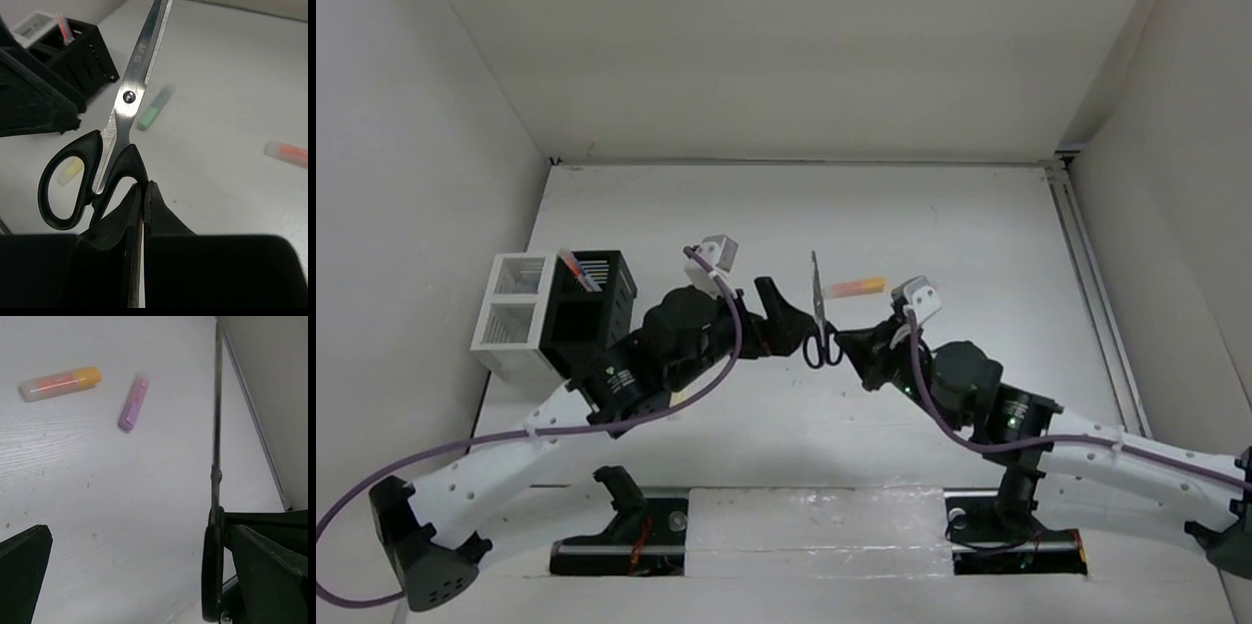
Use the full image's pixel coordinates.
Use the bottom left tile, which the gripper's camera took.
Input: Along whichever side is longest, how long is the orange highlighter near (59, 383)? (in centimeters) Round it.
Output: 12 centimeters
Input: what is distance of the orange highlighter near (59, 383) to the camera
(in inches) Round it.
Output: 16 inches
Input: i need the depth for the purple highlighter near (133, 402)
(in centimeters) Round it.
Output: 48 centimeters
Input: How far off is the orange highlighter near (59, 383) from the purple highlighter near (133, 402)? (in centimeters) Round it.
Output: 12 centimeters
